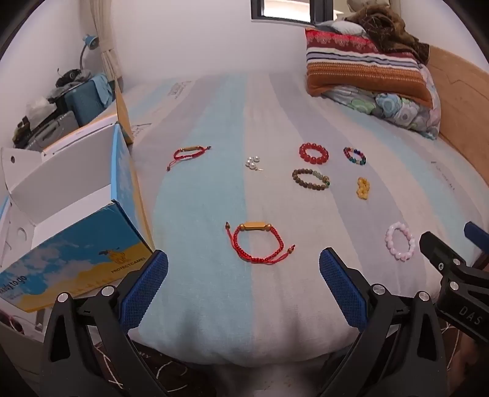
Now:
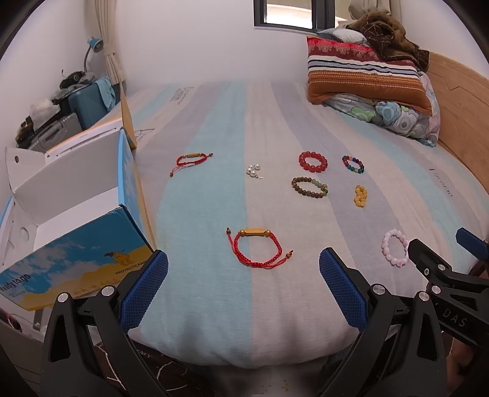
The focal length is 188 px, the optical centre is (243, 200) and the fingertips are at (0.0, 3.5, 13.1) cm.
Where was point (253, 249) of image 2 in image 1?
[253, 244]
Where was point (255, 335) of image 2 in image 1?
[257, 334]
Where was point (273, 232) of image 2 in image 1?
[273, 226]
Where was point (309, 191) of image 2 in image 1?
[310, 183]
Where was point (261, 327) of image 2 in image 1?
[262, 326]
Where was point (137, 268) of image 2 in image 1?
[136, 267]
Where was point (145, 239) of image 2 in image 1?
[140, 235]
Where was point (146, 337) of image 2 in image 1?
[144, 337]
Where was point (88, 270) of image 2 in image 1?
[82, 269]
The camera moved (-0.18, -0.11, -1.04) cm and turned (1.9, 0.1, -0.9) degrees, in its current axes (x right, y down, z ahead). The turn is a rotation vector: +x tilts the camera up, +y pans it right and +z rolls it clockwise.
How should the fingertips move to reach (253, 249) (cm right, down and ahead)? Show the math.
In image 1: (253, 244)
Lens distortion: small
Without the rotation = (253, 244) rotated by (-1.9, -0.1, 0.9) degrees = (252, 251)
Parallax in y = 251 - 249 = 2 px, too small to triangulate
Depth: about 24.5 cm
Right of the camera: about 1.3 cm
Down from the camera: about 6.6 cm
From the fingertips = (right, down, depth) - fingertips = (1.3, 6.6, 24.5) - (0.0, 3.5, 13.1) = (1.3, 3.1, 11.4) cm
Between the fingers? no
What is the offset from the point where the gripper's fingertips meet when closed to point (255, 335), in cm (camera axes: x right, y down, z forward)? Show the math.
In image 1: (257, 334)
Lens distortion: too large to triangulate
Depth: about 16.7 cm
Right of the camera: about 1.4 cm
Down from the camera: about 14.7 cm
From the fingertips = (right, down, depth) - fingertips = (1.4, 14.7, 16.7) - (0.0, 3.5, 13.1) = (1.4, 11.2, 3.6) cm
Between the fingers? no
